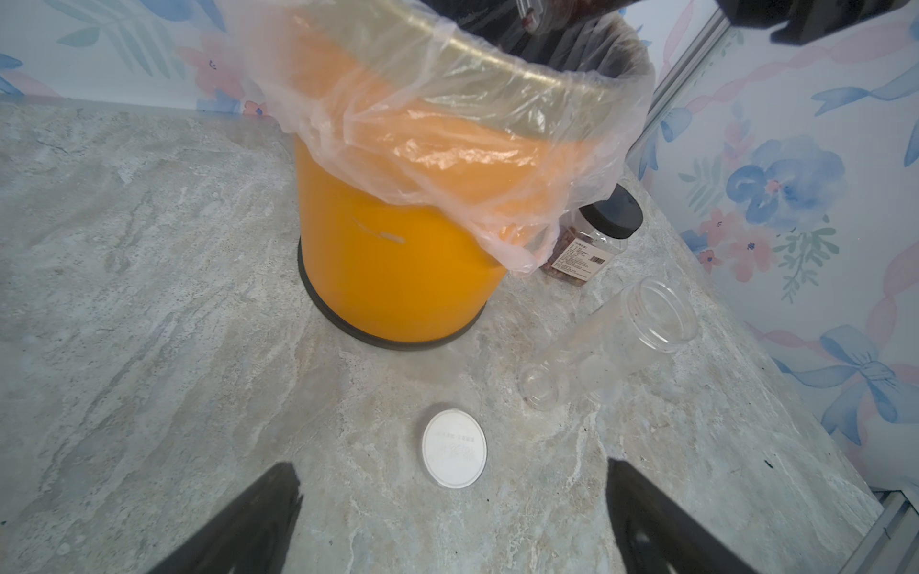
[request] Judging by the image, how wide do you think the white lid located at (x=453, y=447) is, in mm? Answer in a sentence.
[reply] The estimated width of the white lid located at (x=453, y=447) is 61 millimeters.
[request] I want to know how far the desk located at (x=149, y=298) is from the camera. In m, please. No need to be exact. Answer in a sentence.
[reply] The range from the camera to the desk located at (x=149, y=298) is 0.29 meters.
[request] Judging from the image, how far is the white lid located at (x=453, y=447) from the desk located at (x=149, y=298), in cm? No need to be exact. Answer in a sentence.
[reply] The estimated distance from the desk located at (x=149, y=298) to the white lid located at (x=453, y=447) is 30 centimeters.
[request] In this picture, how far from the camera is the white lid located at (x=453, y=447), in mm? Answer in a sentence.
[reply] Along the camera's viewing axis, the white lid located at (x=453, y=447) is 292 millimeters out.
